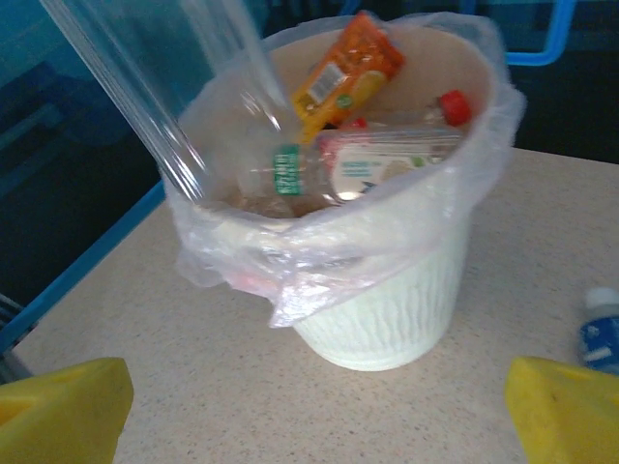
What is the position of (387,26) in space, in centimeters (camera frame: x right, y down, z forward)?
(6.9, -18.8, 33.8)

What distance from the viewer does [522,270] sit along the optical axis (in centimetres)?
48.5

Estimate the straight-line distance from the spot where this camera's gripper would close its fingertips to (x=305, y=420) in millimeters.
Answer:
390

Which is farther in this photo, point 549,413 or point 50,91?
point 50,91

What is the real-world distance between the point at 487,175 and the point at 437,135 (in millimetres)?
59

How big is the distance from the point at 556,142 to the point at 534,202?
11.5cm

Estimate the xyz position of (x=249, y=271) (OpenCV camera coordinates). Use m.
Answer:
(-0.040, 0.023, 0.244)

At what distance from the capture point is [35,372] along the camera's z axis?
58.7 centimetres

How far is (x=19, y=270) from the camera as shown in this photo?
26.79 inches

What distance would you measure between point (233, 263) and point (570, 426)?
0.197 metres

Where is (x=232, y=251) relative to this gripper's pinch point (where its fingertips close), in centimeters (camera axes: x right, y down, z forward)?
(-4.9, -2.5, 13.7)

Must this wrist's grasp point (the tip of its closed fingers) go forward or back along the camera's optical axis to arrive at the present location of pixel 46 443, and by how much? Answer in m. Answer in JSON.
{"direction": "back", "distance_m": 0.027}

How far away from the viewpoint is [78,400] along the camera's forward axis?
74mm

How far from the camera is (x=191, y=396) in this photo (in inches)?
19.41

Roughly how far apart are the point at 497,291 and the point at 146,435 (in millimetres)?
481

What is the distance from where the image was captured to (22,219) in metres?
0.661

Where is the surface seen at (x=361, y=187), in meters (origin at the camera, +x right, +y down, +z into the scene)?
(0.035, -0.034, 0.267)

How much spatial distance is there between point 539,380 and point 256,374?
0.451m

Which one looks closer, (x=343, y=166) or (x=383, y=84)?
(x=343, y=166)

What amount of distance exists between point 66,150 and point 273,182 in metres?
0.588

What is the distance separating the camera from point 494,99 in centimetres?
24.6

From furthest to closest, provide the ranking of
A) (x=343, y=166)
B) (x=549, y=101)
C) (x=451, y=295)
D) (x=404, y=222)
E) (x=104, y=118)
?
1. (x=104, y=118)
2. (x=549, y=101)
3. (x=451, y=295)
4. (x=343, y=166)
5. (x=404, y=222)

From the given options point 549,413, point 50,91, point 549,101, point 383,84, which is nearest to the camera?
point 549,413

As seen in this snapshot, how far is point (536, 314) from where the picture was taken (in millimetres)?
446

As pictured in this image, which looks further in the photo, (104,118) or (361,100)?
(104,118)

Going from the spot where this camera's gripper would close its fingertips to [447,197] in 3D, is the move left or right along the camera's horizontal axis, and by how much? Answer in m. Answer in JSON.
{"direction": "right", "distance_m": 0.073}

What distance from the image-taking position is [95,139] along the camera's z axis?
0.717 m
